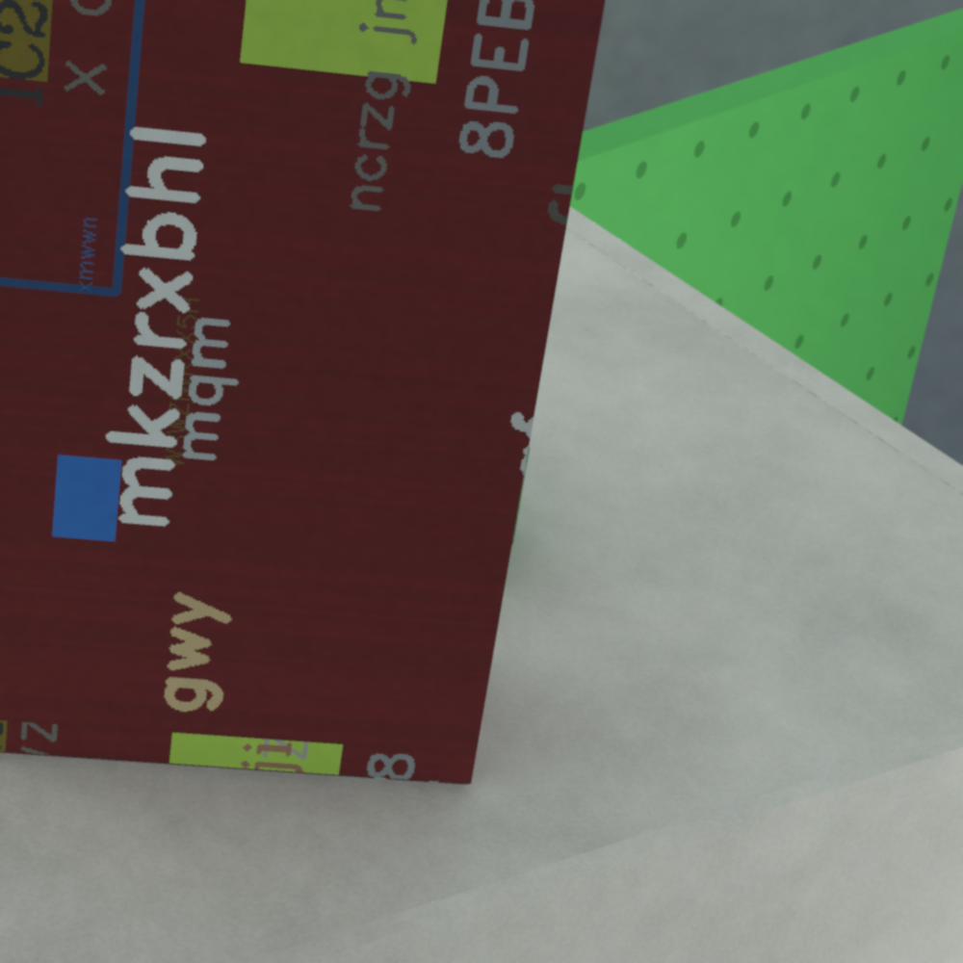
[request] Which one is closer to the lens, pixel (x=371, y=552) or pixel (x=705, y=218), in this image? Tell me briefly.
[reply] pixel (x=371, y=552)
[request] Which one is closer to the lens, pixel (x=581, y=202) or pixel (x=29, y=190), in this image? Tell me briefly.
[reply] pixel (x=29, y=190)
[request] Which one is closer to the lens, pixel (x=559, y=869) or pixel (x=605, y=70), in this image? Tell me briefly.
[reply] pixel (x=559, y=869)
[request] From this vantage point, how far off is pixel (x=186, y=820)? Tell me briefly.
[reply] I'd say 41.9 cm.
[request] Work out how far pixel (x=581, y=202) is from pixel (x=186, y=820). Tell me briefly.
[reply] ~68.8 cm
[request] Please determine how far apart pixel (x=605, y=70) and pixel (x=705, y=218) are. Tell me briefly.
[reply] Around 179.8 cm.
